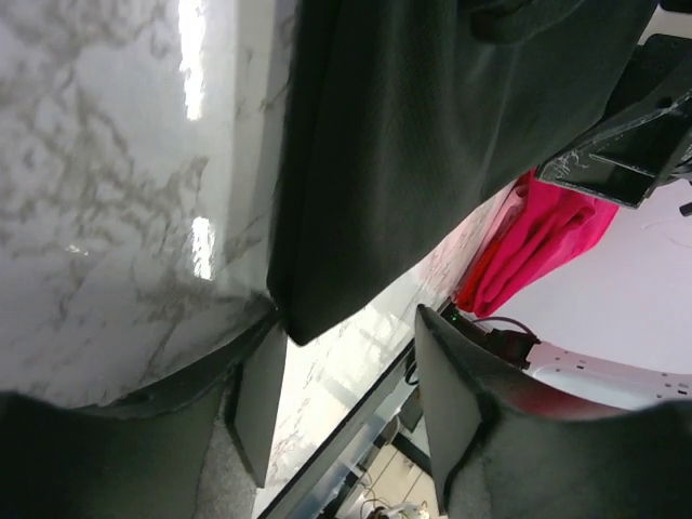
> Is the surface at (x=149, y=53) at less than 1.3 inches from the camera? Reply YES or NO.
NO.
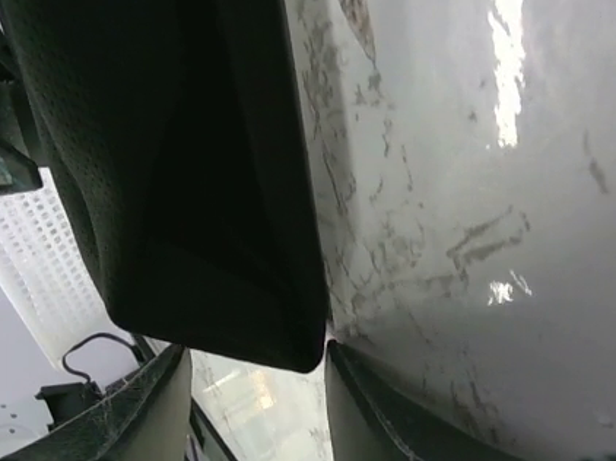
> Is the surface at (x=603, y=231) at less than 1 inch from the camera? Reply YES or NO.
NO.
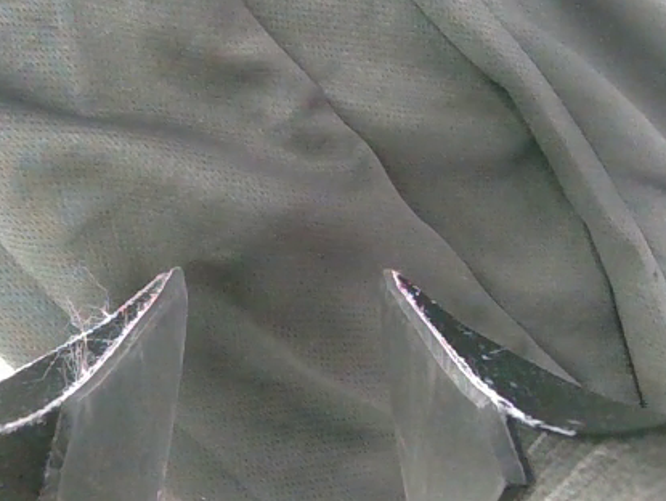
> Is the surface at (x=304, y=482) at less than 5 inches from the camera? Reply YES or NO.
NO.
